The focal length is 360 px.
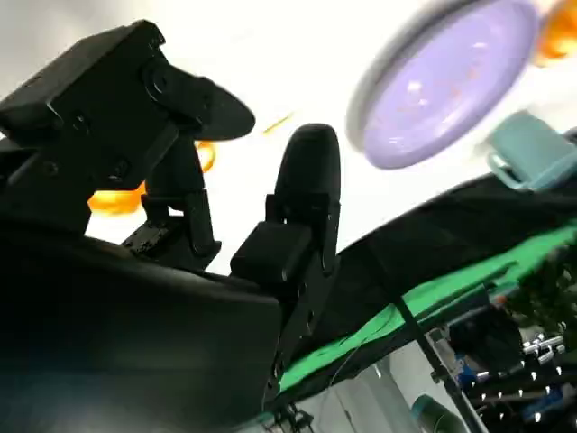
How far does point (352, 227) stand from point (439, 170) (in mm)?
157

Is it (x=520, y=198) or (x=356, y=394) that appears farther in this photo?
(x=356, y=394)

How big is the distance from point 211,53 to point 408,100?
21.3cm

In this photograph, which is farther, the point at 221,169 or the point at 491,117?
the point at 491,117

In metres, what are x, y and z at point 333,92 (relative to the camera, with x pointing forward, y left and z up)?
(0.303, -0.038, 0.109)

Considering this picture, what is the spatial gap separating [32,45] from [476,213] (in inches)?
37.46

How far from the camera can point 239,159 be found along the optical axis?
1.048 ft

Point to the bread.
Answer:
(115, 201)

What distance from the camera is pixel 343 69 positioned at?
0.287 metres

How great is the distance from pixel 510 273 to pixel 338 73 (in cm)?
114.7

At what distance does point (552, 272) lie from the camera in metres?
3.041

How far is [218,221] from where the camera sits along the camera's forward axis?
385mm

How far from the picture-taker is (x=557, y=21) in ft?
1.132

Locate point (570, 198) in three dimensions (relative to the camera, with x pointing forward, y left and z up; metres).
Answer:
(0.879, -0.708, 0.053)

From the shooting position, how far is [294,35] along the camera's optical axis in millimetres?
243

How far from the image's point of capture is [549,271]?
3052 millimetres

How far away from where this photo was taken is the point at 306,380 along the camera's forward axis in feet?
3.157

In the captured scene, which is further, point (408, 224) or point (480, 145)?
point (408, 224)
